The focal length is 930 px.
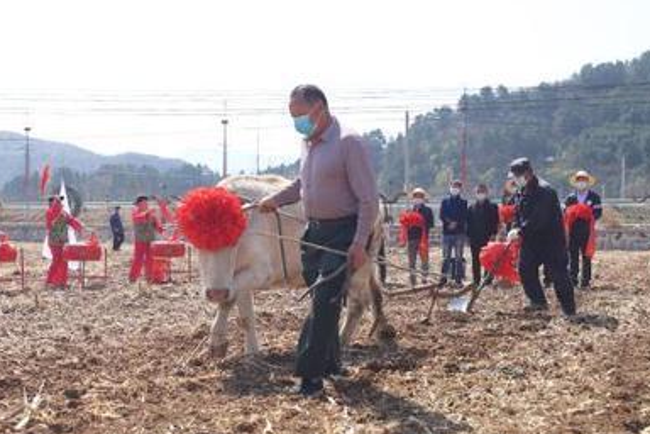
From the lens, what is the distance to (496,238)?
17.3 meters

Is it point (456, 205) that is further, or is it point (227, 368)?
point (456, 205)

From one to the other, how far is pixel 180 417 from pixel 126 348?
336 cm

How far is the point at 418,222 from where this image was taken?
60.7 feet

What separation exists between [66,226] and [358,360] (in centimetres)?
1135

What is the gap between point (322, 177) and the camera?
733cm

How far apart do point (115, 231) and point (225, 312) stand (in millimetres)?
26302

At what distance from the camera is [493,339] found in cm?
973

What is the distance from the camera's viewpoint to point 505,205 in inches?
721

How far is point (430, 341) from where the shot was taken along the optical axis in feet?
31.9

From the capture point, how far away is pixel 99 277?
20483mm

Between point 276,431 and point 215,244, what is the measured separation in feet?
8.19

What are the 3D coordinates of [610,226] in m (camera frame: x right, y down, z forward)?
(11.36, 0.39, 38.02)

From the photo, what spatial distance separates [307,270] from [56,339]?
12.4 feet

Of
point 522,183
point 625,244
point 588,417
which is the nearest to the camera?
point 588,417

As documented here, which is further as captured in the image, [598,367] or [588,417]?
[598,367]

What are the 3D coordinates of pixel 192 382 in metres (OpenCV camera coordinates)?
(-1.08, 1.35, 7.46)

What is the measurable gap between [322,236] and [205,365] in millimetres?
1819

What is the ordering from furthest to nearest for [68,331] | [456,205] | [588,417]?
[456,205]
[68,331]
[588,417]

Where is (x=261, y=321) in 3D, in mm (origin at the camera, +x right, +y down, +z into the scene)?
(-819, 1343, 11875)

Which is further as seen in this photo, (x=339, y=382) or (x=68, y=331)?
(x=68, y=331)

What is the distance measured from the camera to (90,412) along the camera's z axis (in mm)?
6435

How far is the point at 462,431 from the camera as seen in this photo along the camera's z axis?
233 inches
